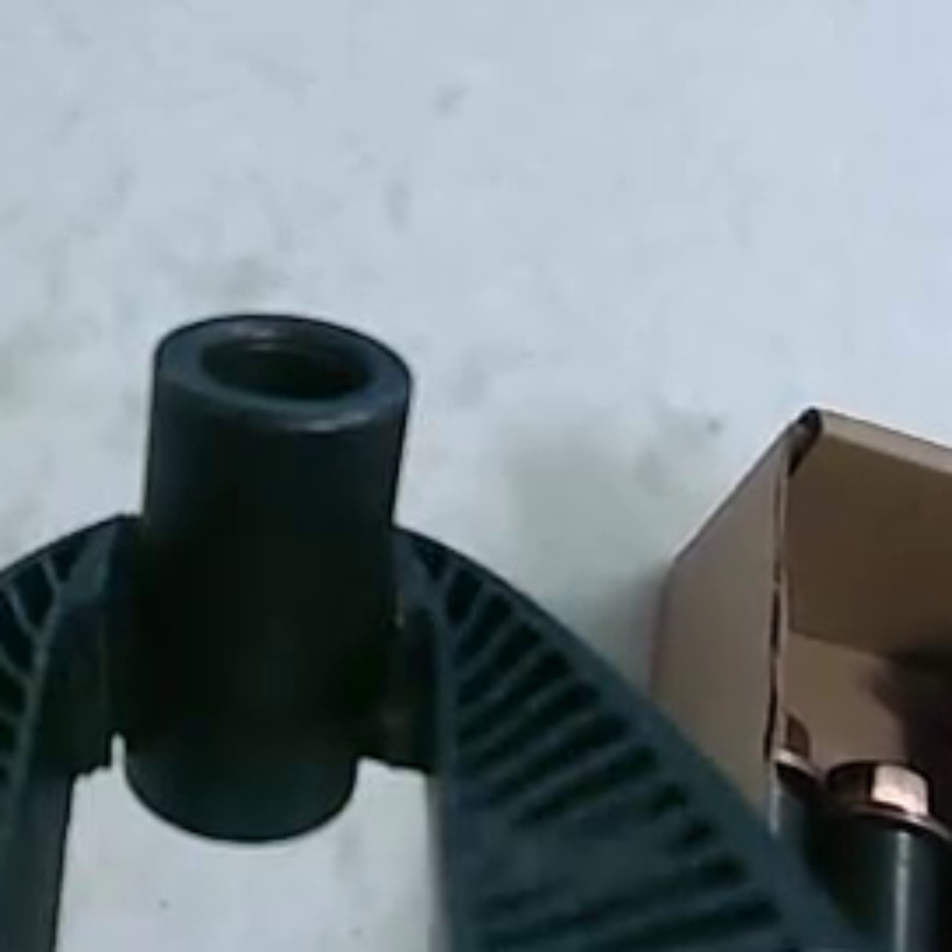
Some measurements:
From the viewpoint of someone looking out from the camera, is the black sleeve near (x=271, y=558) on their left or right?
left

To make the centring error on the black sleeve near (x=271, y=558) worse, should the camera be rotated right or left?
right

